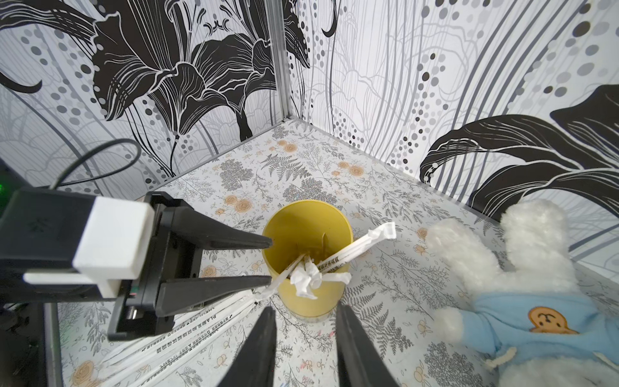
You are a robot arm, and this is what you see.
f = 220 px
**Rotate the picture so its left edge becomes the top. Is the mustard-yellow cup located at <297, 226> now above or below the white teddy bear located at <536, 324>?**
above

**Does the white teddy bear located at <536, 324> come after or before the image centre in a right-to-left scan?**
before

